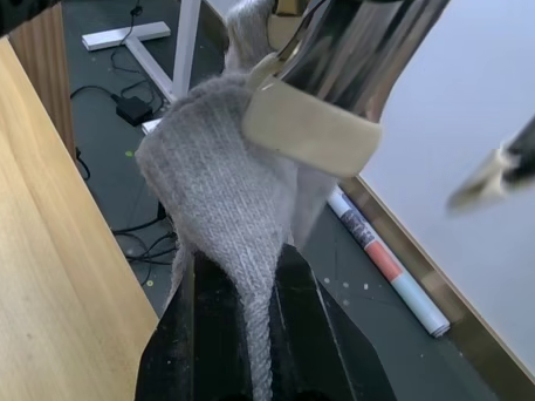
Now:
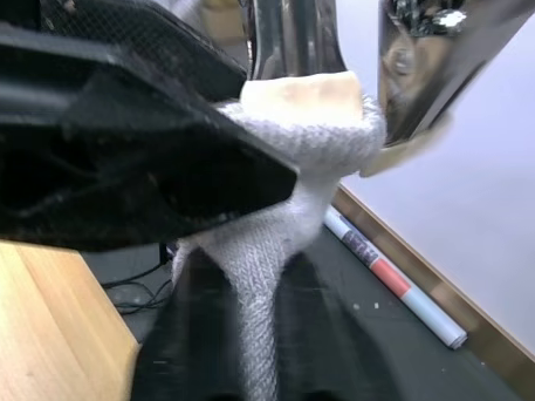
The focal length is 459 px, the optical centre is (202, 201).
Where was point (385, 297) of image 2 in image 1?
[376, 279]
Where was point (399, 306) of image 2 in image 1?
[388, 290]
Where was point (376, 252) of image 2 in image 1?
[373, 234]
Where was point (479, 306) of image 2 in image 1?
[466, 299]
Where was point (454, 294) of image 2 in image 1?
[444, 285]
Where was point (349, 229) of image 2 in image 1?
[350, 208]
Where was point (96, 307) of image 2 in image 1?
[98, 241]
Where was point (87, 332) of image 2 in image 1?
[87, 264]
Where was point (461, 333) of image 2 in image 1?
[445, 323]
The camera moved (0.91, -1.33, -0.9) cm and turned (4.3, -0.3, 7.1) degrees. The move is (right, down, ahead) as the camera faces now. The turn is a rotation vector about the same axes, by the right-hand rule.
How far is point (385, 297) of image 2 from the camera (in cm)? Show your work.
Same point in image 1: (376, 279)
Lens distortion: small
Corrected for the turn = (376, 279) rotated by (-4.3, 0.3, -7.1) degrees = (392, 292)
Disparity in x = 392 - 385 = 7 px, too small to triangulate
Depth by eye ≈ 104.1 cm
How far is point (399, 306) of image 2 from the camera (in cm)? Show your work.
Same point in image 1: (388, 290)
Lens distortion: small
Corrected for the turn = (388, 290) rotated by (-4.3, 0.3, -7.1) degrees = (406, 302)
Disparity in x = 406 - 399 = 7 px, too small to triangulate
Depth by eye ≈ 102.6 cm
